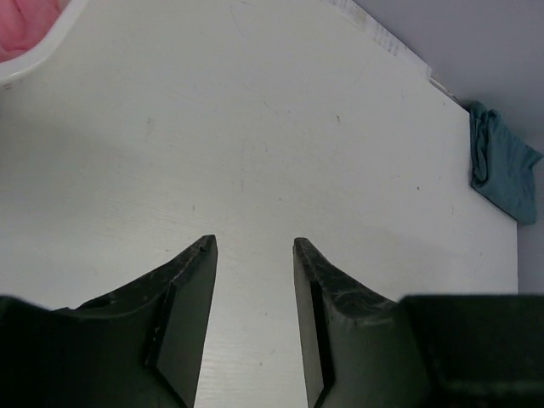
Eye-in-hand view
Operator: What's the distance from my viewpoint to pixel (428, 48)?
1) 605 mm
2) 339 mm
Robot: 1
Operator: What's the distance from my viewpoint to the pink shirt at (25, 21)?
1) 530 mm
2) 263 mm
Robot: 2
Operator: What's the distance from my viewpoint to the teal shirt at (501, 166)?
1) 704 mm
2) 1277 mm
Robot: 1
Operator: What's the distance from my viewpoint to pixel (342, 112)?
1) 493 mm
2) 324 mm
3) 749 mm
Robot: 1
